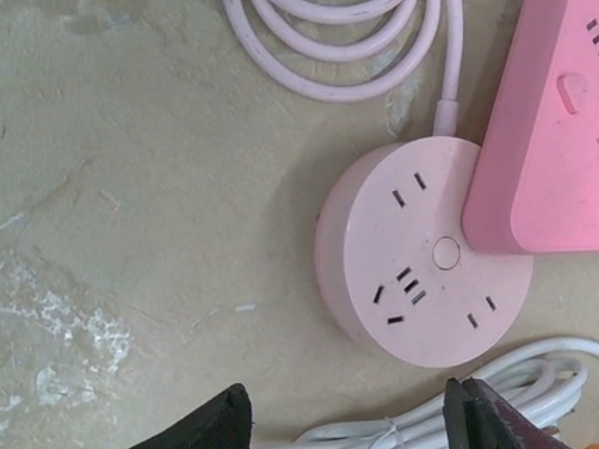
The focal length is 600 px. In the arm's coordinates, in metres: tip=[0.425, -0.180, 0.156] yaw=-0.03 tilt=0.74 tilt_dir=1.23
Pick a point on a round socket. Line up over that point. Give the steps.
Round socket: pixel (424, 258)
Spot straight below the gripper: (289, 299)
Gap right in the picture ≈ 0.053 m
Gap up in the picture ≈ 0.022 m
Picture right, in the arm's axes = (cos(yaw), sin(yaw)) = (cos(-0.03), sin(-0.03)) = (1.000, -0.030)
Picture up, in the arm's axes = (-sin(yaw), cos(yaw)) = (0.030, 1.000)
Move = gap right × picture right + gap up × picture up = 0.053 × (1.000, -0.030) + 0.022 × (0.030, 1.000) = (0.054, 0.020) m
New position = tip + move = (0.425, -0.180) + (0.054, 0.020) = (0.479, -0.160) m
Distance to move = √(0.054² + 0.020²) = 0.058 m
Lined up to begin with (within 0.02 m)? 0.058 ≥ 0.02, so no
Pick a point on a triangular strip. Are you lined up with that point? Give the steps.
Triangular strip: pixel (592, 132)
Spot straight below the gripper: (289, 299)
Gap right in the picture ≈ 0.123 m
Gap up in the picture ≈ 0.076 m
Picture right, in the arm's axes = (cos(yaw), sin(yaw)) = (cos(-0.03), sin(-0.03)) = (1.000, -0.030)
Picture up, in the arm's axes = (-sin(yaw), cos(yaw)) = (0.030, 1.000)
Move = gap right × picture right + gap up × picture up = 0.123 × (1.000, -0.030) + 0.076 × (0.030, 1.000) = (0.125, 0.072) m
New position = tip + move = (0.425, -0.180) + (0.125, 0.072) = (0.550, -0.108) m
Distance to move = √(0.125² + 0.072²) = 0.144 m
Lined up (within 0.02 m)? 0.144 ≥ 0.02, so no
